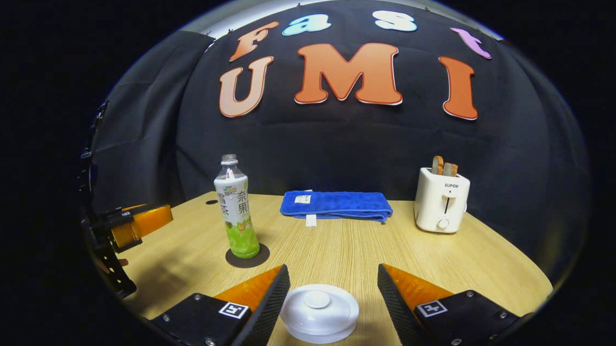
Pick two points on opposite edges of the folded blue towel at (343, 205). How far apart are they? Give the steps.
True size: about 37.1 cm
Edges: (282, 202), (391, 208)
Apparent size = sqrt((391 - 282)^2 + (208 - 202)^2) = 109 px
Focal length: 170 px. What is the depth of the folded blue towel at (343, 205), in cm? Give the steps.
Distance = focal length * true size / apparent size = 170 * 37.1 / 109 = 57.9 cm
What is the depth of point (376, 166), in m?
0.607
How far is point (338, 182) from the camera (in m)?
0.658
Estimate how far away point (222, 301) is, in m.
0.065
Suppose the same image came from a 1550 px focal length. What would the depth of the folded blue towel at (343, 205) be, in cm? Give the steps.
Distance = focal length * true size / apparent size = 1550 * 37.1 / 109 = 527.6 cm
